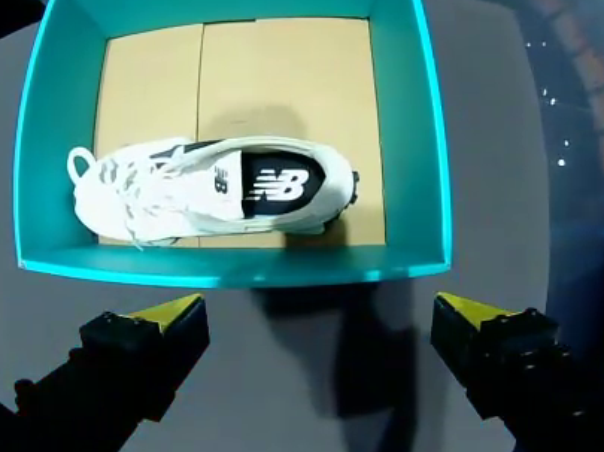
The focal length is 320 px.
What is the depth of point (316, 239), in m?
0.344
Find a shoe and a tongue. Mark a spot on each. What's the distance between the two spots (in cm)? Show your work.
Shoe: at (161, 193), depth: about 24.0 cm
Tongue: at (218, 185), depth: about 23.9 cm
Difference in the image plane: about 5.2 cm
Depth difference = 24.0 - 23.9 = 0.1 cm
Total distance = sqrt(difference in the image plane^2 + depth difference^2) = sqrt(5.2^2 + 0.1^2) = 5.2 cm
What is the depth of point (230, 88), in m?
0.345
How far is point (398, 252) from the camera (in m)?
0.281
